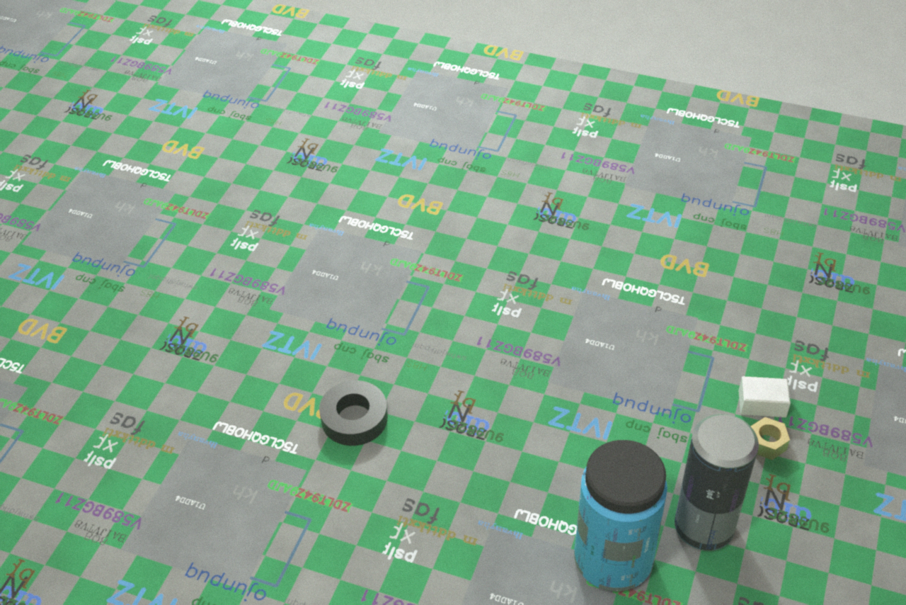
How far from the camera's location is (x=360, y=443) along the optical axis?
1.131 metres

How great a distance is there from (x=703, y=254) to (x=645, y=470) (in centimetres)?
41.1

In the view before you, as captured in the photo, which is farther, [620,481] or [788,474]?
[788,474]

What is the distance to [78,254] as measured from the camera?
131.5 cm

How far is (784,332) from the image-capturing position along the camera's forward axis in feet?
3.993

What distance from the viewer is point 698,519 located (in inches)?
39.97

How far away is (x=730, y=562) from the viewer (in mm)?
1041

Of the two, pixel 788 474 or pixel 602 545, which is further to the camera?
pixel 788 474

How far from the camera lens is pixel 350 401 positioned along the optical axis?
116.0 cm

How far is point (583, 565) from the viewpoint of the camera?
1.016 metres

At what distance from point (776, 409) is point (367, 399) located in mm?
389

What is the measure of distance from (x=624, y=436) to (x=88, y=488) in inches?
19.72

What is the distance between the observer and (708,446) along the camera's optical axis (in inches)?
37.83

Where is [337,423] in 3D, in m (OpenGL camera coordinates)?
(-0.109, -0.113, -1.128)

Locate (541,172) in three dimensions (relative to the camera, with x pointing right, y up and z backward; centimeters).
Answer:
(10.3, 15.0, -139.0)

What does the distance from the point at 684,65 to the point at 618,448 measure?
1.895 m

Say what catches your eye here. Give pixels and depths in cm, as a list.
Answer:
- jar [619, 514]: 93.8 cm

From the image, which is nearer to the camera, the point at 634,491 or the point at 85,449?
the point at 634,491
